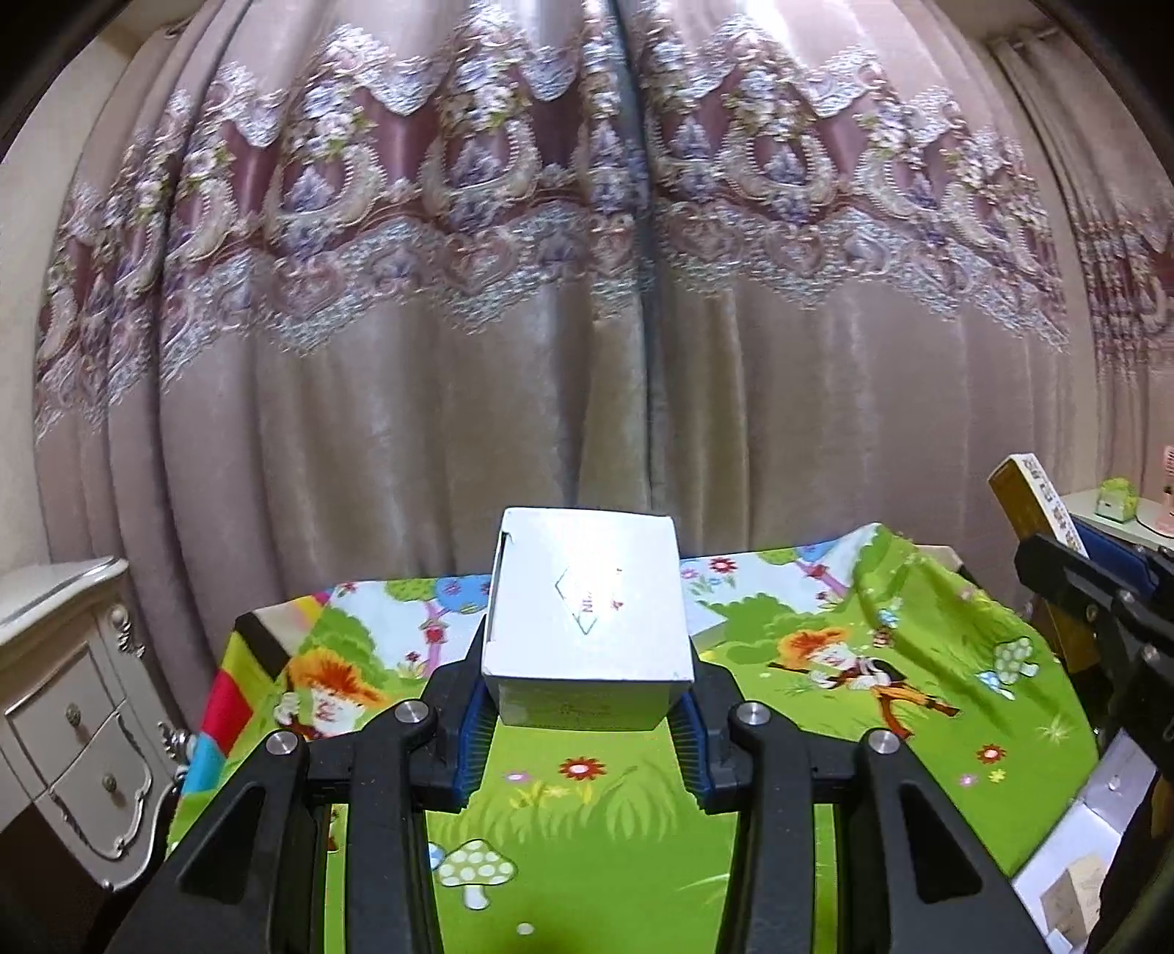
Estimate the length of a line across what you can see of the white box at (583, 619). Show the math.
Real span ~ 3.9 cm
Edge pixels: (487, 616), (685, 623)
Apparent span = sqrt((685 - 487)**2 + (623 - 616)**2) = 198 px
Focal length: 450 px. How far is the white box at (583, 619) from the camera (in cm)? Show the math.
Depth = focal length * real span / apparent span = 450 * 3.9 / 198 = 8.9 cm
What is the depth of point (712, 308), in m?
0.571
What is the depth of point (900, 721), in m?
0.332
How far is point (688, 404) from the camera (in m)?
0.637
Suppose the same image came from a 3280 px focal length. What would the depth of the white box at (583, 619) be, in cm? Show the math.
Depth = focal length * real span / apparent span = 3280 * 3.9 / 198 = 64.6 cm
